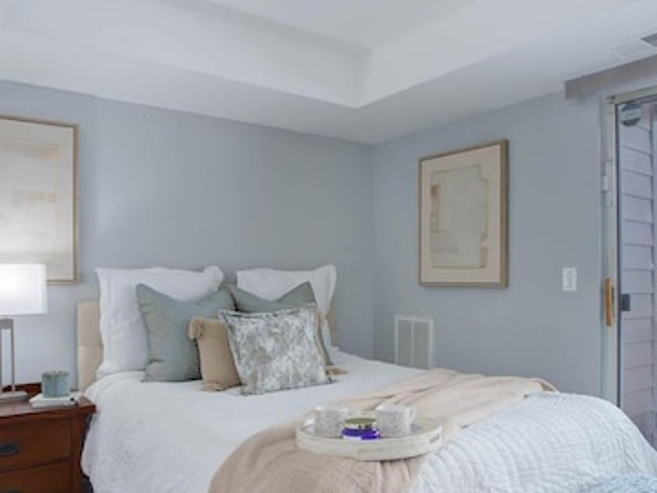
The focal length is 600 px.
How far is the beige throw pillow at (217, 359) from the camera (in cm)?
277.0
